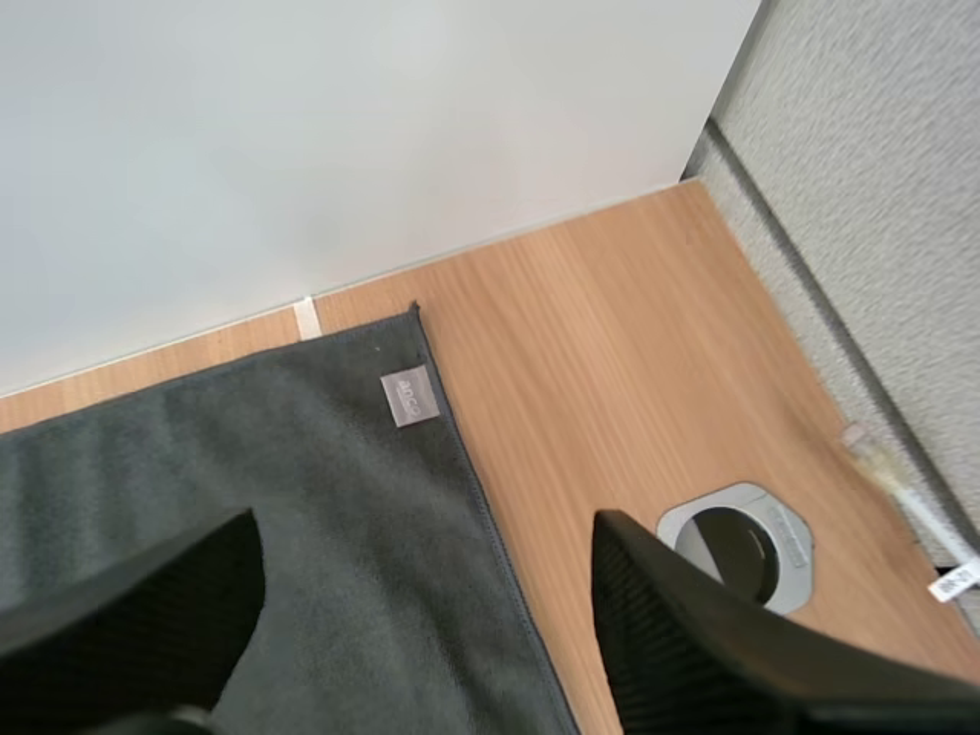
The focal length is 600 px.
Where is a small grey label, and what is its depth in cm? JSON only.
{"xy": [406, 398], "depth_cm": 33.2}
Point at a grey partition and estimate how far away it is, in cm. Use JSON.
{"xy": [873, 198], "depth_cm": 27.9}
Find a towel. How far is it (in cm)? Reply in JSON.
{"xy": [305, 490], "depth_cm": 31.5}
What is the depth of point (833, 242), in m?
0.313
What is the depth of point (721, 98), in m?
0.353
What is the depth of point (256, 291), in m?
0.329
